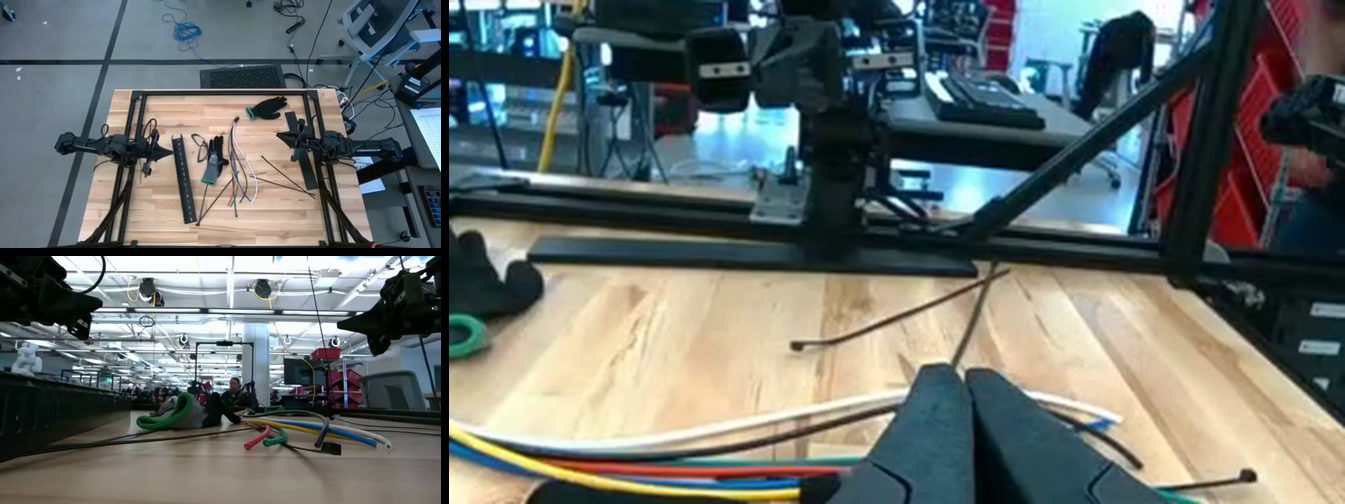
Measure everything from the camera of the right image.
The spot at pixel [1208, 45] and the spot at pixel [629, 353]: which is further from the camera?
The spot at pixel [1208, 45] is farther.
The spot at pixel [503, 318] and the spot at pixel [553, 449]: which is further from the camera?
The spot at pixel [503, 318] is farther.
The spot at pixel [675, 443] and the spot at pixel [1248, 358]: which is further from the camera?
The spot at pixel [1248, 358] is farther.
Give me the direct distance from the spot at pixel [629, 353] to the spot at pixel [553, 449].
Somewhere around 111 mm.
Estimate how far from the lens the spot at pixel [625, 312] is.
About 523 mm.
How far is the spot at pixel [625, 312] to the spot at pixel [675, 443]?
Around 160 mm.
